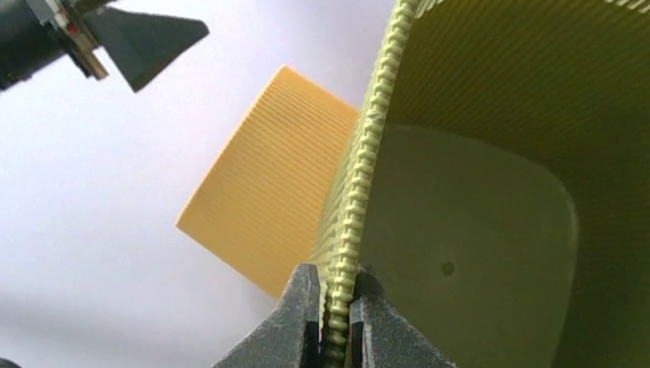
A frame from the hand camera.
### Work out how far the point at column 294, row 118 is from the camera's viewpoint. A rough figure will do.
584 mm

### What depth does the camera see the point at column 188, row 336 at? A rough figure will do.
780 mm

### Roughly how far is the point at column 97, row 142 from the point at column 393, row 137 in the actual scene? A rough figure will do.
610 mm

### Tell me whether the point at column 183, row 319 is closer to the camera than the point at column 592, row 256.
No

### Which is closer to where the photo was taken from, the point at column 97, row 142 or the point at column 393, row 137?
The point at column 393, row 137

### Let me know whether the point at column 511, row 138 is farther from the camera than 630 mm.
No

### What's the straight distance from the point at column 183, row 319 over to the point at column 294, row 118? A rough figure will do.
359 mm

